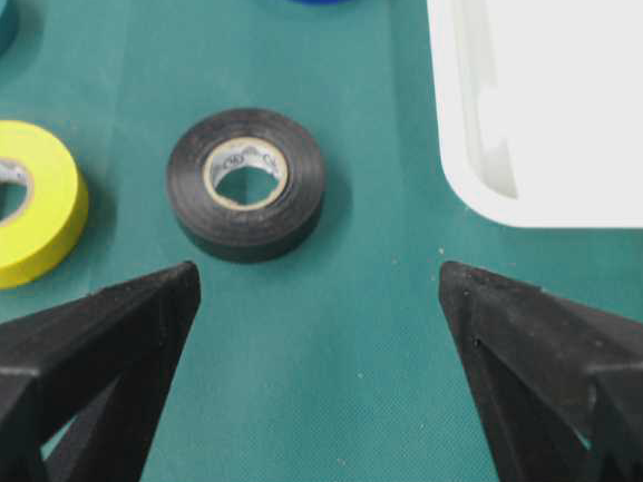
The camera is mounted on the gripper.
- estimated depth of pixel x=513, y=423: 0.121 m
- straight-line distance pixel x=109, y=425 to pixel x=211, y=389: 0.173 m
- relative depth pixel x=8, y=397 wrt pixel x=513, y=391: -0.044 m
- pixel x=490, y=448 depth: 0.125 m
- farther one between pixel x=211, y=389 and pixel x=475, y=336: Pixel x=211, y=389
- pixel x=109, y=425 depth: 0.122 m
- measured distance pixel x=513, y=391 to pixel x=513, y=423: 0.007 m
